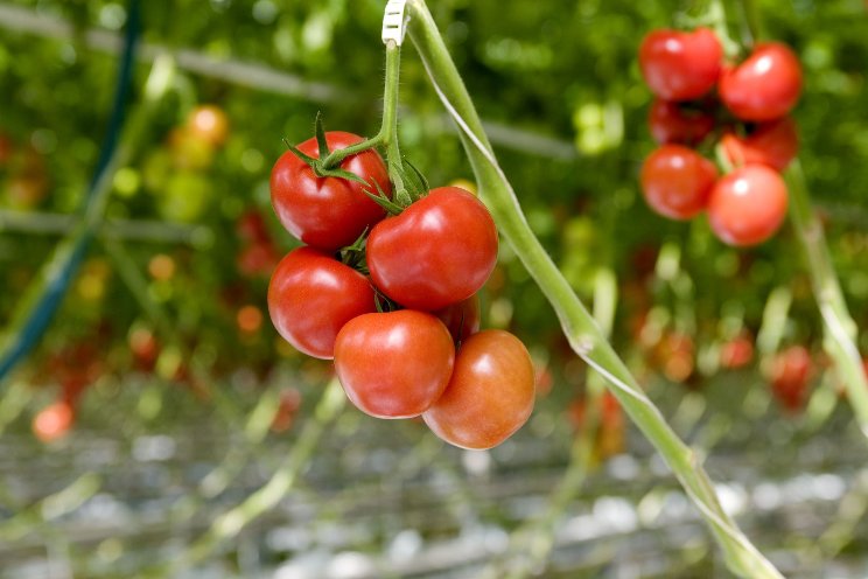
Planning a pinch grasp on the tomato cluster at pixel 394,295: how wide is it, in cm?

11.6 centimeters

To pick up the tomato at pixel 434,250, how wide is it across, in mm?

66 millimeters

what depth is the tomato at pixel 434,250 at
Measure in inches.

23.8 inches

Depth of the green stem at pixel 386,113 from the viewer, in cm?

57.9 centimeters

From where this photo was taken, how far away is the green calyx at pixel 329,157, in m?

0.620 meters

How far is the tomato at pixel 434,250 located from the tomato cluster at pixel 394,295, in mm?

46 millimeters

